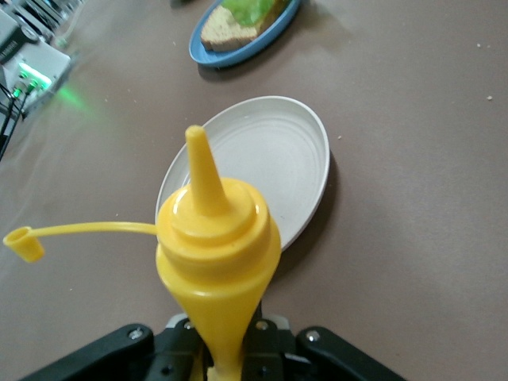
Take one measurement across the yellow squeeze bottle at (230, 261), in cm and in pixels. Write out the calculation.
Actual size ≈ 3.8 cm
Opposite edges: (158, 238), (272, 275)
Apparent size = √((272 - 158)² + (275 - 238)²) = 120 px
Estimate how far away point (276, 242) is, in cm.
10.4
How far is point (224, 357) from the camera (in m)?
0.120
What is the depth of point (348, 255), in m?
0.230
